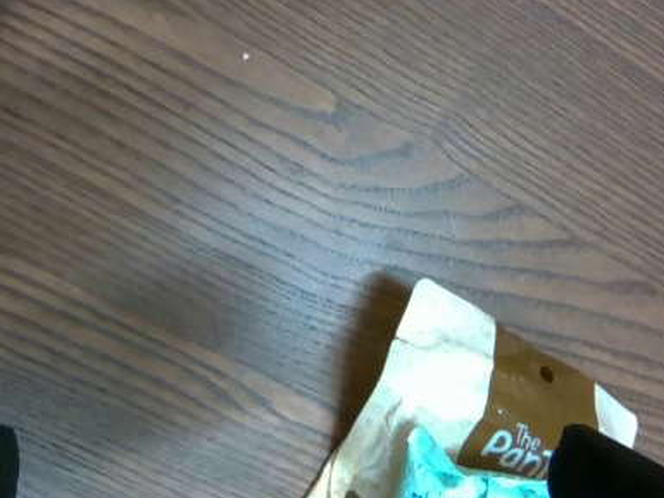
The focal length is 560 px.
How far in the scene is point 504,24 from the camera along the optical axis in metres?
0.27

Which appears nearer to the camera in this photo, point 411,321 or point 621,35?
point 411,321

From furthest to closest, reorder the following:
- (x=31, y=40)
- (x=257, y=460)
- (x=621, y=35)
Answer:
(x=621, y=35) → (x=257, y=460) → (x=31, y=40)

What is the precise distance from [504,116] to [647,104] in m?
0.08

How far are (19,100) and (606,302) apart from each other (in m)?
0.28

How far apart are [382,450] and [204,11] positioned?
201 millimetres

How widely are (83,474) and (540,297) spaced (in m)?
0.22

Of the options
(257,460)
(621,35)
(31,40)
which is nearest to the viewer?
(31,40)

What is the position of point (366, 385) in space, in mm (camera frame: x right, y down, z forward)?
(15, 61, 254)

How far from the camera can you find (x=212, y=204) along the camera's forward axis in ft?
0.76

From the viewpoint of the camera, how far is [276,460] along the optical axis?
0.24 metres

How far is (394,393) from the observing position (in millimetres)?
220

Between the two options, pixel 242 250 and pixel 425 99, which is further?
pixel 425 99

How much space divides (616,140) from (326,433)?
198 millimetres

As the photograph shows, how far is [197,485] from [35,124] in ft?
0.54

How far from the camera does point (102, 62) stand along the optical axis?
219 millimetres

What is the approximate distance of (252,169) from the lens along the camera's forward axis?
237mm

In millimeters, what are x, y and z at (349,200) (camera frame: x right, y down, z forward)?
(7, -21, 250)

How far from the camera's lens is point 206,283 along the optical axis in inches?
9.18

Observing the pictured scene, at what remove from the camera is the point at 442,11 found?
259mm

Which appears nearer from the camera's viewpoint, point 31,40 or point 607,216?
point 31,40

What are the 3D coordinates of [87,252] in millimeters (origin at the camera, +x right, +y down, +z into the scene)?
(-100, 1, 219)

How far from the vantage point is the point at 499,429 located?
228 millimetres
